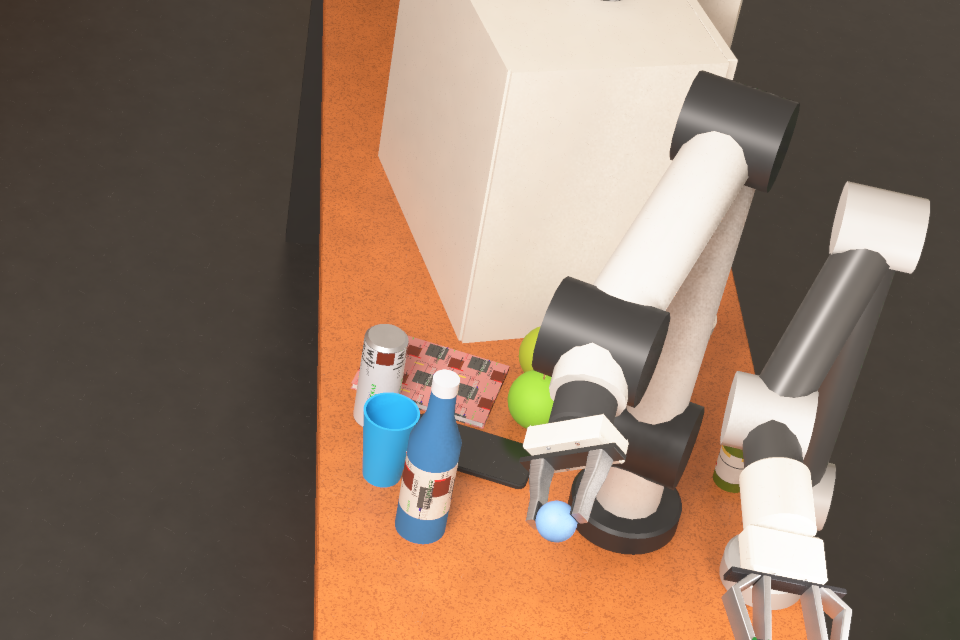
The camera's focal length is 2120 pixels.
Straight-line distance, the can at (380,364) to the bottle at (430,465): 0.19 m.
From where the picture was taken, the bottle at (430,465) is about 2.38 m away.
The distance from the camera to the ball at (555,521) comes out to 2.01 m.
In this photo, of pixel (642,473) and pixel (158,88), the one closer to the camera is pixel (642,473).
The cup at (387,437) sits 2.46 m from the camera.
